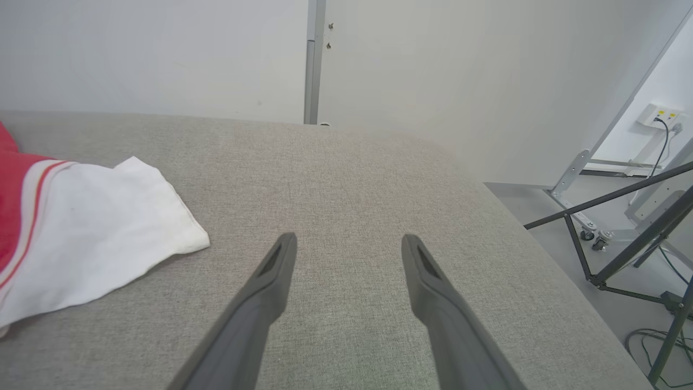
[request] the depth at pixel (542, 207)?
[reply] 102.9 cm
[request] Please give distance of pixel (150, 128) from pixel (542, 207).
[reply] 124.5 cm
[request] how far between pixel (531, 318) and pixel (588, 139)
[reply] 95.0 cm
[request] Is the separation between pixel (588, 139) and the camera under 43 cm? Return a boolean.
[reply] False
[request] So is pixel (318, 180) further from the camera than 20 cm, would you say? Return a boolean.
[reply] True
